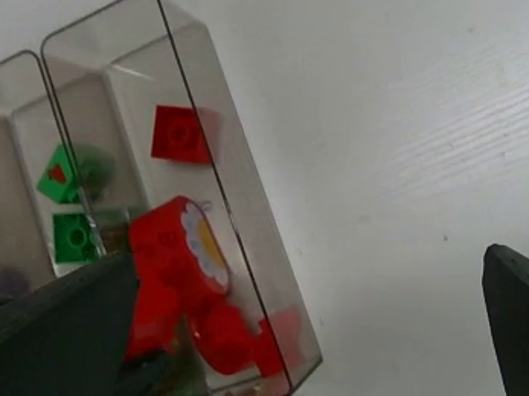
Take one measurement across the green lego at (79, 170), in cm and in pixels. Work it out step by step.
True size ~ 3.9 cm
Endpoints: (62, 202), (92, 147)
Size in the image = sqrt((92 - 62)**2 + (202 - 147)**2) = 63 px
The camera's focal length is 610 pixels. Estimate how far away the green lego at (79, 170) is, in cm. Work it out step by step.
Distance = focal length * true size / size in the image = 610 * 3.9 / 63 = 37.8 cm
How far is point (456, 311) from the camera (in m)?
0.336
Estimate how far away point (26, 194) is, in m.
0.403
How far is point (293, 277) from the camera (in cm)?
35.9
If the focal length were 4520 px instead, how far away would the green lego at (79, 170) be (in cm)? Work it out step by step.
Distance = focal length * true size / size in the image = 4520 * 3.9 / 63 = 279.8 cm
